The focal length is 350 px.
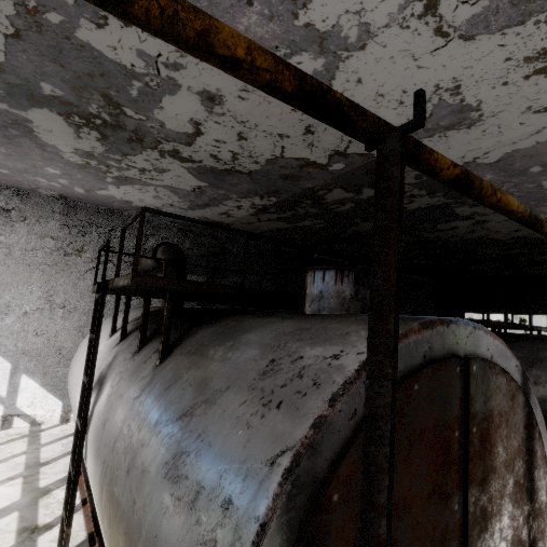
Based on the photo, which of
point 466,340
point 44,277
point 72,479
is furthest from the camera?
point 44,277

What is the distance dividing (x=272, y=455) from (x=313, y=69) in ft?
15.0

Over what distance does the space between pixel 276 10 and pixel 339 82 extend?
52.0 inches

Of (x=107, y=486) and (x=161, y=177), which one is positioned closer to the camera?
(x=107, y=486)

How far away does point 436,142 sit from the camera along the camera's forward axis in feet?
19.3

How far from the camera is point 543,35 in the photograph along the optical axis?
356 cm

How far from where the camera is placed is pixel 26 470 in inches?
308

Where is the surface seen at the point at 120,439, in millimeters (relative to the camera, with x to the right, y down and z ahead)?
(-1458, 1602, 3436)

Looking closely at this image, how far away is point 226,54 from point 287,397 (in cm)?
170

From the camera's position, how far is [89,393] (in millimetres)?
4877

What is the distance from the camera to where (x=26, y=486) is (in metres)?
7.19

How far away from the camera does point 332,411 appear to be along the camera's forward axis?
5.83 ft

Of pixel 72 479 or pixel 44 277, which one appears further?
pixel 44 277

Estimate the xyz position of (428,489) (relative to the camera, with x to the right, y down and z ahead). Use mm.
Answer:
(980, 1353, 2090)

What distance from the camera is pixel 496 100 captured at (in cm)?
465

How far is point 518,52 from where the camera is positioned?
3.82 metres

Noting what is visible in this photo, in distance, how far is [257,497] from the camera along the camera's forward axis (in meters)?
1.63

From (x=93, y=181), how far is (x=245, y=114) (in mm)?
5866

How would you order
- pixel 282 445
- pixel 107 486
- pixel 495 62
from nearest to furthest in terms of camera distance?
pixel 282 445 < pixel 107 486 < pixel 495 62

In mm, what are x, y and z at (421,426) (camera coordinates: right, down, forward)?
(930, 958, 2090)

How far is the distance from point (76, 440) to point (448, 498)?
517 cm

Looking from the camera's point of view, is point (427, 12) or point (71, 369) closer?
point (427, 12)

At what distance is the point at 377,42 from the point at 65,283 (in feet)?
36.3
